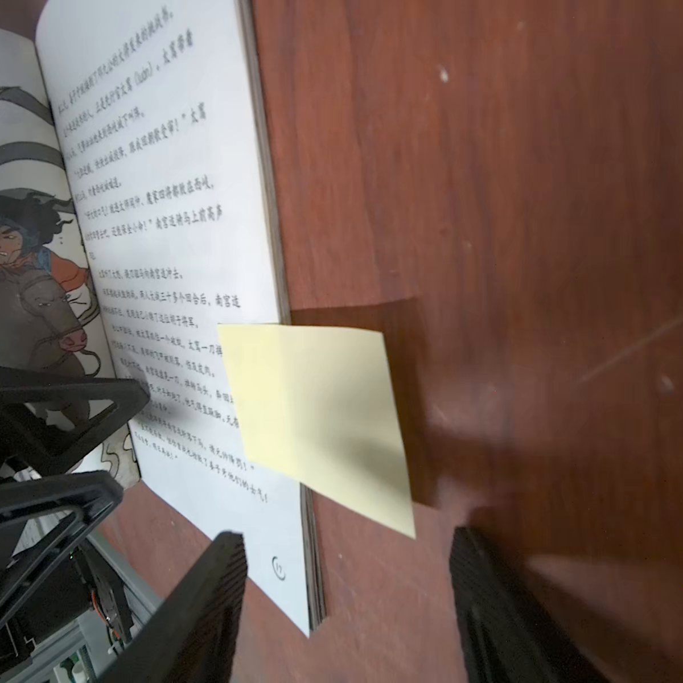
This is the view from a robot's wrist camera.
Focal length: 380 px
The sticky note lies ahead of the gripper tips, along the gripper axis, by 3.2 cm.
In the end effector frame, the vertical misalignment between the approach axis and the sticky note is 1.7 cm up.
Relative to the gripper, the sticky note is on the left.
